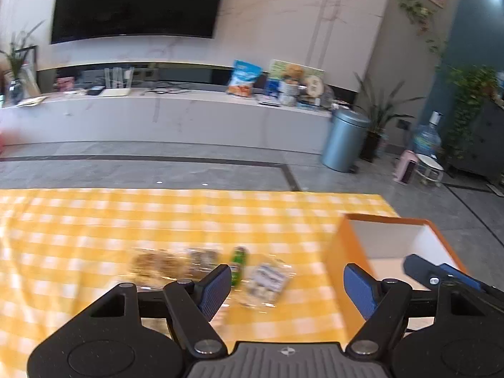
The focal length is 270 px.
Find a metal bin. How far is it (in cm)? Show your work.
Position in the image: (345, 138)
Endpoints: (327, 136), (362, 145)
Apparent span = √((362 - 327)² + (145 - 136)²) = 36 px
Real span ≈ 23.2 cm
Depth = focal length × real span / apparent span = 270 × 23.2 / 36 = 174.0 cm
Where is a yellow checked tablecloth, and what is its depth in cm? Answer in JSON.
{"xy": [107, 224], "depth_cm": 42.7}
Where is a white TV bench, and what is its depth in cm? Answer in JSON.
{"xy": [178, 116], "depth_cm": 145.8}
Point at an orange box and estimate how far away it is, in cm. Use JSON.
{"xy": [339, 252], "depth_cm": 43.6}
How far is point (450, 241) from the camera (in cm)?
139.7
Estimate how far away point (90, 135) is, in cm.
131.5
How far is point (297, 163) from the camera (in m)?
1.707
